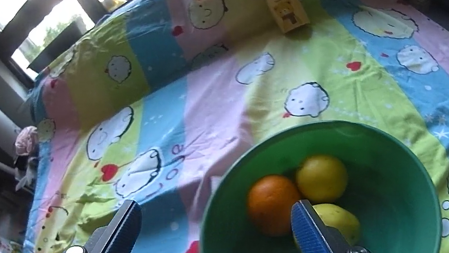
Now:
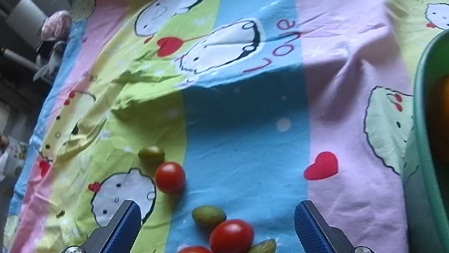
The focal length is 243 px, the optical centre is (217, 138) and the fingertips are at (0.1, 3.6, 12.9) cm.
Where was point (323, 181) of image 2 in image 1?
out of view
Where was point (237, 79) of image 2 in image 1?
[143, 202]
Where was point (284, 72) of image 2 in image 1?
[167, 194]
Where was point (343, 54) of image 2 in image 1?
[200, 175]
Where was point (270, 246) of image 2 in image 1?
out of view
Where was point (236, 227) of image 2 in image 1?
out of view
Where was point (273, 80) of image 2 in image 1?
[161, 201]
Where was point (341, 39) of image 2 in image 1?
[202, 161]
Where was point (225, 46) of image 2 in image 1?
[140, 174]
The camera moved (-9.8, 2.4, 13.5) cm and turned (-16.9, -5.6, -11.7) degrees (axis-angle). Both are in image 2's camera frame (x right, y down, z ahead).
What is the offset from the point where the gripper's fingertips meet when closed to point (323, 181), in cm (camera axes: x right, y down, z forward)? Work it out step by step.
Same point in image 1: out of view, so can't triangulate
Estimated depth ~ 16.1 cm
Right of the camera ~ 7.6 cm
Down from the camera ~ 3.1 cm
Offset = (right, down, depth) - fingertips = (7.6, 3.1, 16.1) - (0.1, 3.6, 12.9) = (7.5, -0.5, 3.2) cm
Between the fingers? no
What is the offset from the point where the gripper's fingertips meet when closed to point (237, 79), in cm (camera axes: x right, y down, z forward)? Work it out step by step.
Same point in image 1: (143, 202)
Lens distortion: too large to triangulate
Estimated depth ~ 21.3 cm
Right of the camera ~ 1.8 cm
Down from the camera ~ -5.4 cm
Offset = (right, down, depth) - fingertips = (1.8, -5.4, 21.3) - (0.1, 3.6, 12.9) = (1.7, -9.0, 8.4) cm
Between the fingers? no
